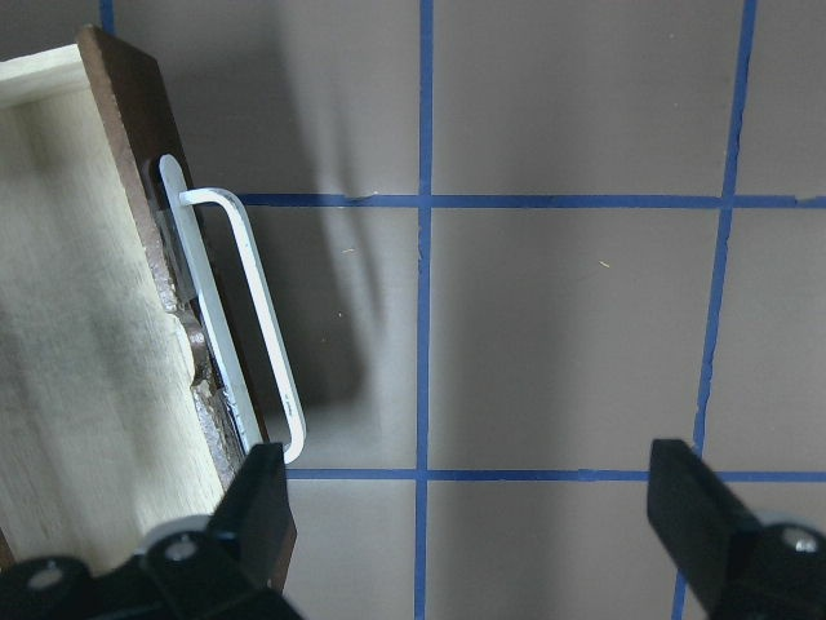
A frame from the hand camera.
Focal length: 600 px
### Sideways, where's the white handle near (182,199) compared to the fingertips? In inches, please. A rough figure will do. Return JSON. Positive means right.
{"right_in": -6}

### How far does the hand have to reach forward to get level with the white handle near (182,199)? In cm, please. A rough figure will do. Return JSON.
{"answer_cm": 17}

